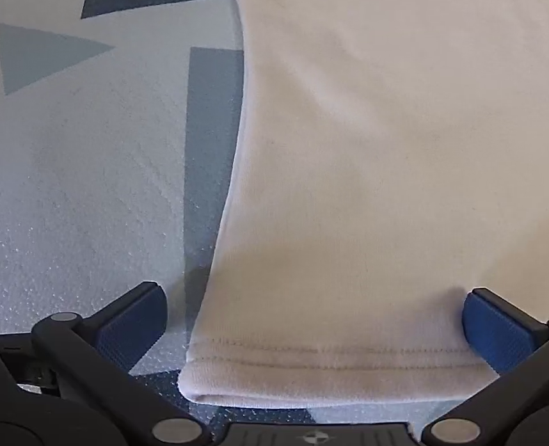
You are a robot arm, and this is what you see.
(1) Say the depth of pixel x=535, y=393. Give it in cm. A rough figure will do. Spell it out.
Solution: seven centimetres
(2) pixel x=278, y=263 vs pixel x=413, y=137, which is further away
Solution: pixel x=413, y=137
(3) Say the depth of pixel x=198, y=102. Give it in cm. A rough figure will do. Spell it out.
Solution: eighteen centimetres
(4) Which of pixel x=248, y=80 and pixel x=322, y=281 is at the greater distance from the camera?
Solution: pixel x=248, y=80
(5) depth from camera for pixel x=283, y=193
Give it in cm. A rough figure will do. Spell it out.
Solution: sixteen centimetres
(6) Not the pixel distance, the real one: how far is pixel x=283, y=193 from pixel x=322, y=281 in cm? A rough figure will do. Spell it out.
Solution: three centimetres
